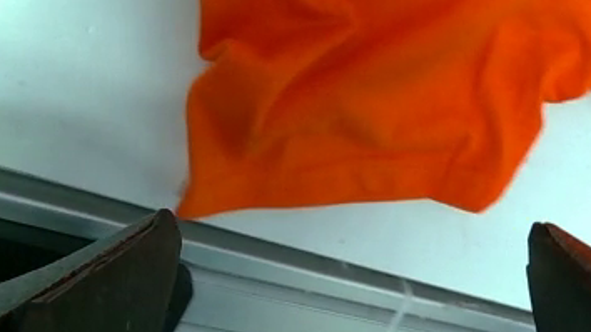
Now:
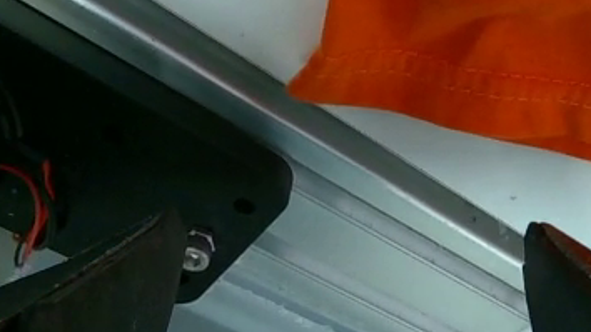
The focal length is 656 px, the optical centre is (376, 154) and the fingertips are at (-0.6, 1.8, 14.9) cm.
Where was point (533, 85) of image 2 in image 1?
[326, 167]
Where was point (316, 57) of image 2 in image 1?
[190, 189]
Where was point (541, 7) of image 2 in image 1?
[312, 124]
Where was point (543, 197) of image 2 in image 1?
[361, 235]
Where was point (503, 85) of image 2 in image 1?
[309, 172]
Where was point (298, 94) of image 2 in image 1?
[184, 216]
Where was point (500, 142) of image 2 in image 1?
[321, 207]
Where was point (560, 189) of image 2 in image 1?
[368, 226]
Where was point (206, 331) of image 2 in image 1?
out of view
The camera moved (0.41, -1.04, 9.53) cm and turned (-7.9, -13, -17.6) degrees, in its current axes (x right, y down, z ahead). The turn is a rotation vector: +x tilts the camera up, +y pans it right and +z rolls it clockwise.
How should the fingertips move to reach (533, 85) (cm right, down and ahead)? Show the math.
In image 1: (326, 167)
Lens distortion: small
Corrected for the turn = (326, 167) rotated by (7.9, 13, 17.6) degrees = (486, 84)
Disparity in x = 486 - 533 = -47 px
Pixels from centre = 486 - 376 = 110 px
Depth = (focal length * move right - pixels from centre * move ahead) / disparity = (656 * 0.41 - 110 * 9.53) / (-47) = (268.96 - 1048.3) / (-47) = -779.34 / (-47) = 16.6 cm
Right of the camera = (x - centre x) * depth / focal length = (533 - 376) * 16.6 / 656 = 4.0 cm
Down from the camera = (y - centre y) * depth / focal length = (85 - 154) * 16.6 / 656 = -1.7 cm
From the fingertips = (right, down, depth) - fingertips = (4.0, -1.7, 16.6) - (-0.6, 1.8, 14.9) = (4.6, -3.5, 1.7) cm
Between the fingers? no
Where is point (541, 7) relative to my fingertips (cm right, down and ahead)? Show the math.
In image 1: (312, 124)
Lens distortion: small
Corrected for the turn = (312, 124) rotated by (7.9, 13, 17.6) degrees = (486, 37)
Disparity in x = 486 - 541 = -55 px
Pixels from centre = 486 - 376 = 110 px
Depth = (focal length * move right - pixels from centre * move ahead) / disparity = (656 * 0.41 - 110 * 9.53) / (-55) = (268.96 - 1048.3) / (-55) = -779.34 / (-55) = 14.2 cm
Right of the camera = (x - centre x) * depth / focal length = (541 - 376) * 14.2 / 656 = 3.6 cm
Down from the camera = (y - centre y) * depth / focal length = (7 - 154) * 14.2 / 656 = -3.2 cm
From the fingertips = (right, down, depth) - fingertips = (3.6, -3.2, 14.2) - (-0.6, 1.8, 14.9) = (4.2, -5.0, -0.7) cm
Between the fingers? no
